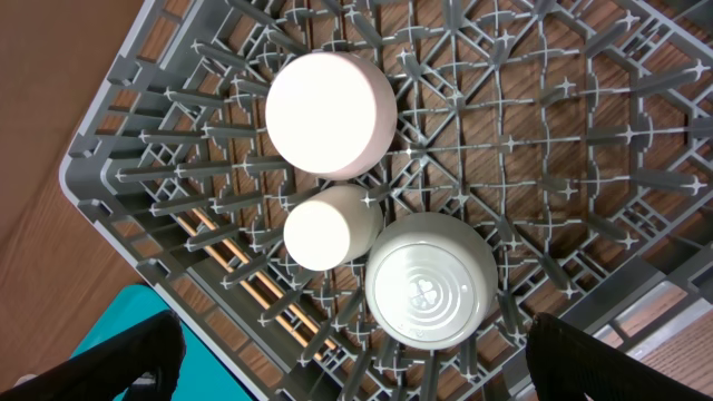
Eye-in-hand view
### the depth at the white cup at column 326, row 227? Round it.
Looking through the camera, the white cup at column 326, row 227 is about 29 cm away.

### Judge whether the round white bowl at column 429, row 292 lies more than 20 cm away from the camera. (Y/N)
Y

### ok so the point at column 322, row 137 and the point at column 216, row 93, which one is further away from the camera in this shot
Of the point at column 322, row 137 and the point at column 216, row 93, the camera is farther from the point at column 216, row 93.

### Please determine whether the small pale pink-white round plate at column 332, row 111 is closer to the camera than the point at column 247, row 349. (Y/N)
Y

### Looking at this photo, what's the depth of the point at column 97, row 192? Round it.
The picture puts the point at column 97, row 192 at a depth of 40 cm.

### Estimate depth: the point at column 414, row 340. Round it.
The depth of the point at column 414, row 340 is 30 cm.

### If I'm looking through this camera, how far away is the point at column 26, row 255? Round it.
The depth at the point at column 26, row 255 is 56 cm.

### How far is the point at column 282, row 246 from where the picture was taken? Round it.
From where the picture was taken, the point at column 282, row 246 is about 43 cm away.

